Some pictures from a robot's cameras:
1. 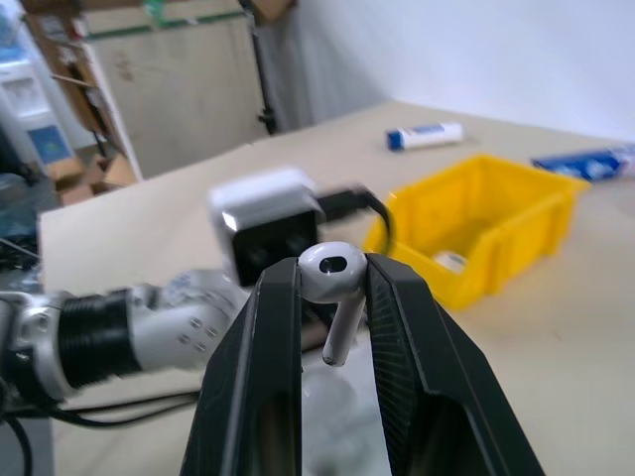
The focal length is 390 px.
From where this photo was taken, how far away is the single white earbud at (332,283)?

~0.097m

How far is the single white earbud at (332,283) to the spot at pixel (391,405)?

~0.034m

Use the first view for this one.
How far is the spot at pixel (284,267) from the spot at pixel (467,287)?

~0.280m

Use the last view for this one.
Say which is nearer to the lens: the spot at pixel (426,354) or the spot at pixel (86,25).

The spot at pixel (426,354)

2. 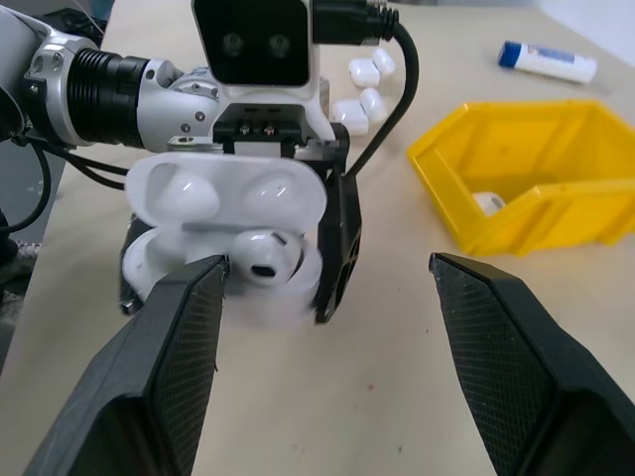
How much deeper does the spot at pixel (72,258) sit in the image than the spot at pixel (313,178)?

~0.175m

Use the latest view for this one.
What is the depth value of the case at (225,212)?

~0.117m

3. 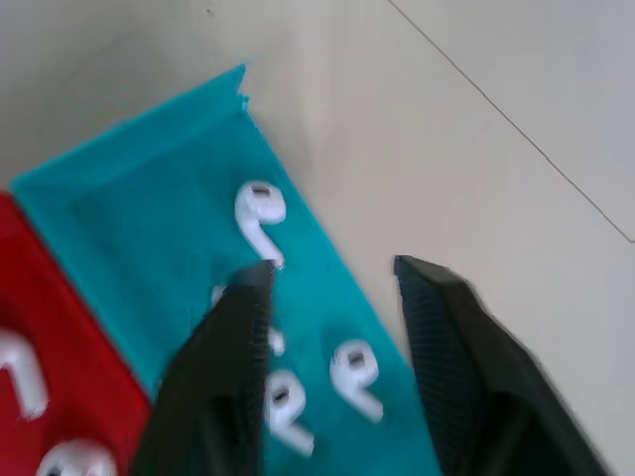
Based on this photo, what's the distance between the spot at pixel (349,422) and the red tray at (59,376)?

~0.118m

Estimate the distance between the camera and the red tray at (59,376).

~0.149m

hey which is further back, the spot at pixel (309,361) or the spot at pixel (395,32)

The spot at pixel (395,32)

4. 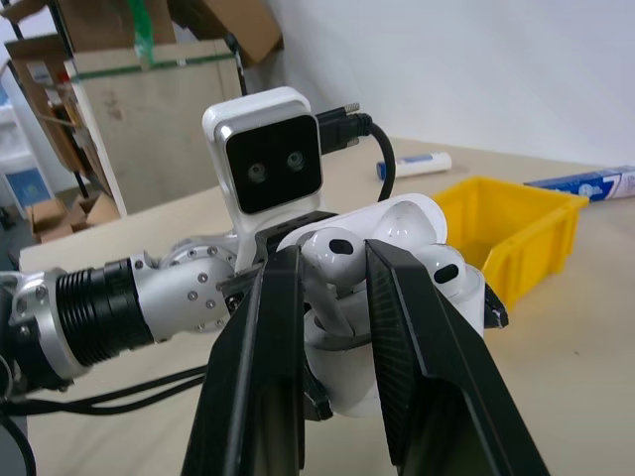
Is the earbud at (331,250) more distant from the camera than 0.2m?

No

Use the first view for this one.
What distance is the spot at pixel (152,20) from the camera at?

~1.094m

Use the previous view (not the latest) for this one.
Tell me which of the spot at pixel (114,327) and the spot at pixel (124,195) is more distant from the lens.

The spot at pixel (124,195)

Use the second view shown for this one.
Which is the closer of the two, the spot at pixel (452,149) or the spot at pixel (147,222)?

The spot at pixel (147,222)

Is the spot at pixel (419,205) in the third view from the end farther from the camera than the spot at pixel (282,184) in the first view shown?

Yes

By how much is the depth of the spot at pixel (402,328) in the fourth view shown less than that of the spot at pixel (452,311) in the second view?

0.028m

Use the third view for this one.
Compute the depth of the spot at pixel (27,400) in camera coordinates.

~0.143m

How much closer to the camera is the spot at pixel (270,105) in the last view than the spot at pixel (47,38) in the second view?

0.058m

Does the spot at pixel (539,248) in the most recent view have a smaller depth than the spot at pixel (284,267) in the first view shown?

No

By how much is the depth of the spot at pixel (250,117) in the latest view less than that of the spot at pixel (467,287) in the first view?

0.159m

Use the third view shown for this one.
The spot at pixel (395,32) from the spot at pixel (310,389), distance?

~0.176m

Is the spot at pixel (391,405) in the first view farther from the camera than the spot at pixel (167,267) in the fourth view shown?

No

